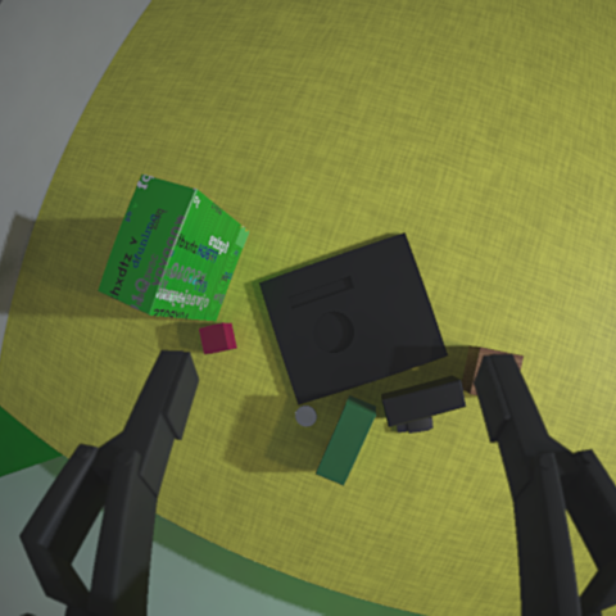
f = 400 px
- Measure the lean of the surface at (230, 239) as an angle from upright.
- approx. 0 degrees
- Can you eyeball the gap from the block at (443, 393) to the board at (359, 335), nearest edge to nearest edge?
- approx. 1.6 cm
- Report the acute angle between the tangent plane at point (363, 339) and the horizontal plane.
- approx. 0 degrees
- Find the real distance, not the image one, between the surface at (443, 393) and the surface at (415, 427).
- approx. 6.2 cm
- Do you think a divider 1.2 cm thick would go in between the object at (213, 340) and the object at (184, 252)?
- no
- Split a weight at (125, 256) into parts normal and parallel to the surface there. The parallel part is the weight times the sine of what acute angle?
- approx. 0 degrees
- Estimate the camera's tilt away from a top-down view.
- approx. 10 degrees
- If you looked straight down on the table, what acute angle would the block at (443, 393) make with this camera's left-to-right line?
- approx. 14 degrees
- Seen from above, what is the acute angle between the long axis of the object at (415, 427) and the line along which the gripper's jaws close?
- approx. 9 degrees
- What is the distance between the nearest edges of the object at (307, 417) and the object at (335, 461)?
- approx. 2.3 cm
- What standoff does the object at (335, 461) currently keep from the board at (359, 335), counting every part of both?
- approx. 0.7 cm
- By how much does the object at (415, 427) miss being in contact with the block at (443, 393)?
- approx. 0.4 cm
